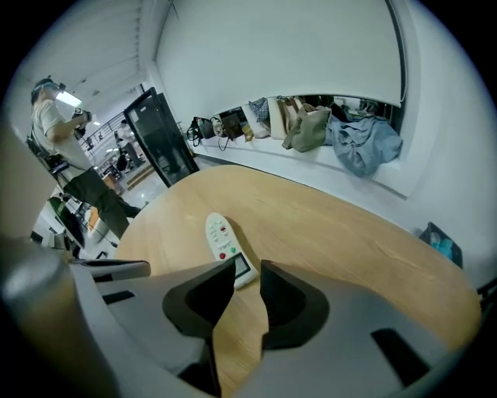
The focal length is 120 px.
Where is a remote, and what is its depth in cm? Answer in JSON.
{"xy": [222, 236], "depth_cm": 16.8}
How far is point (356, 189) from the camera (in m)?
0.477
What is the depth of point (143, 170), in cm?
281.3
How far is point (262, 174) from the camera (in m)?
0.303
